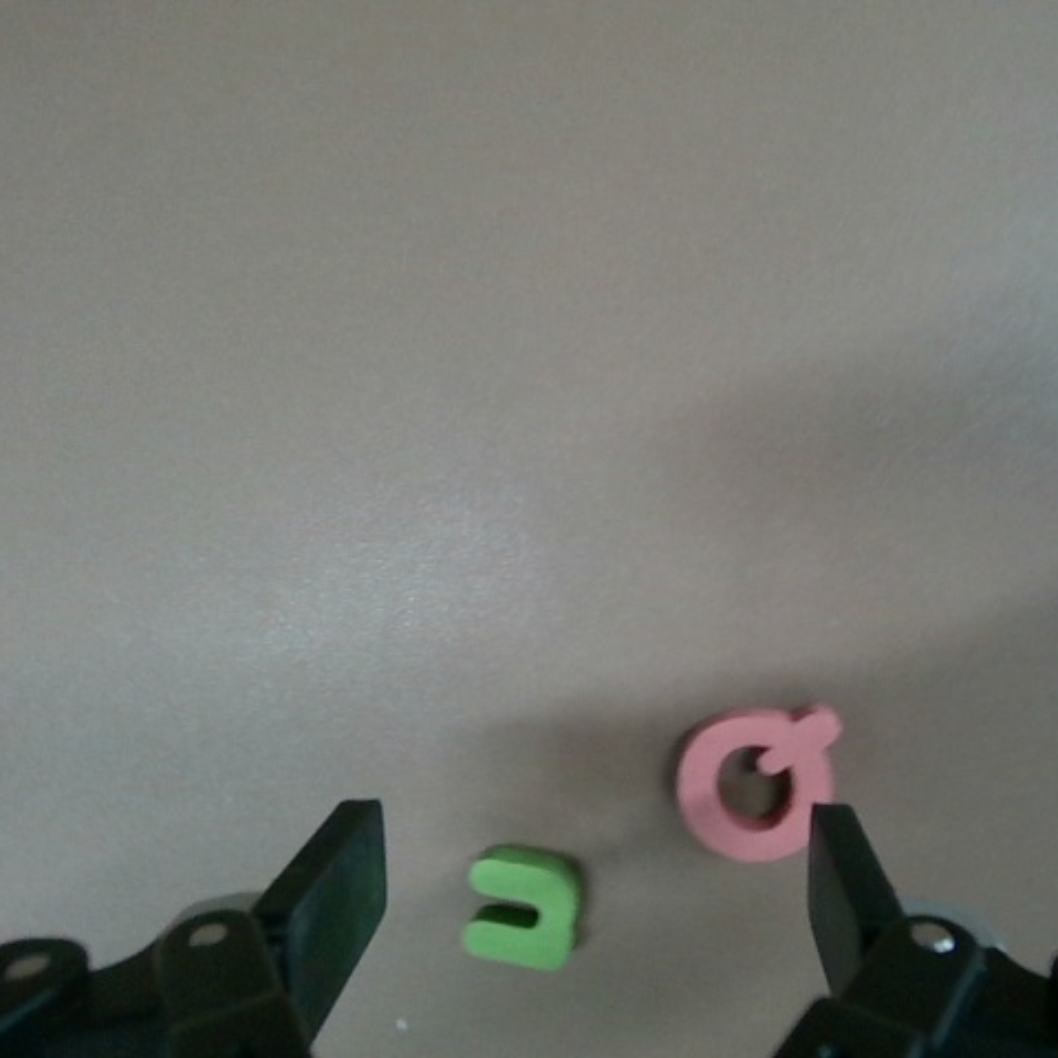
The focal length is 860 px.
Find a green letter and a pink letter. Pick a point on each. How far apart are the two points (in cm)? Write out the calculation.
Green letter: pixel (527, 909), depth ≈ 19.8 cm
Pink letter: pixel (754, 783), depth ≈ 19.1 cm
Difference in the image plane ≈ 6.1 cm
Depth difference = 19.8 - 19.1 = 0.7 cm
Total distance = √(difference in the image plane² + depth difference²) = √(6.1² + 0.7²) = 6.1 cm
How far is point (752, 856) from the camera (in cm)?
18.4
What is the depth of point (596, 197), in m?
0.190
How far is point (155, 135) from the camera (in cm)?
19.8
